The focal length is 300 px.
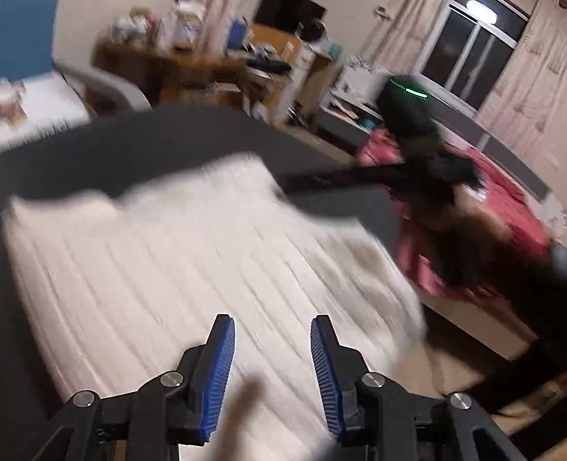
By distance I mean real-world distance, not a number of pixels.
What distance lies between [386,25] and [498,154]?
1621mm

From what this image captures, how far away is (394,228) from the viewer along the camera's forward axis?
1.679 feet

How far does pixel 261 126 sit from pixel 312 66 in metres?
2.242

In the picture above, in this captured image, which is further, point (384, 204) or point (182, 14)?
point (182, 14)

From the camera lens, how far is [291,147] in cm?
61.8

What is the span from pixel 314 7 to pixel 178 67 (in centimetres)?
187.5

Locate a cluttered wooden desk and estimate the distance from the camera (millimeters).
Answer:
[191, 70], 1032 millimeters

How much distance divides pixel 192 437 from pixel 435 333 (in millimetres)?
1334

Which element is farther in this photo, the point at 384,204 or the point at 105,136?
the point at 384,204

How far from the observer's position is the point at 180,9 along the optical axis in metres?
1.073

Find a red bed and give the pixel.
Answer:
(502, 204)

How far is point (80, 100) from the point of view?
2.084ft

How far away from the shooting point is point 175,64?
3.046 feet

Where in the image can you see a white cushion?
[7,117]

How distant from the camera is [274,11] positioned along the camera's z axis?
1879mm

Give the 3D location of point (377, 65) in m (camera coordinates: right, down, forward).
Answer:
(0.899, -1.560, 2.408)

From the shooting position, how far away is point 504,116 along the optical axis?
6.870 ft

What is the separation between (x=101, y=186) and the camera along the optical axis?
307mm

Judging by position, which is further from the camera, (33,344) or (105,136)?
(105,136)

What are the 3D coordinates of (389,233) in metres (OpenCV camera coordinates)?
(0.182, 0.004, 0.488)

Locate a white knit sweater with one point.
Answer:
(181,273)
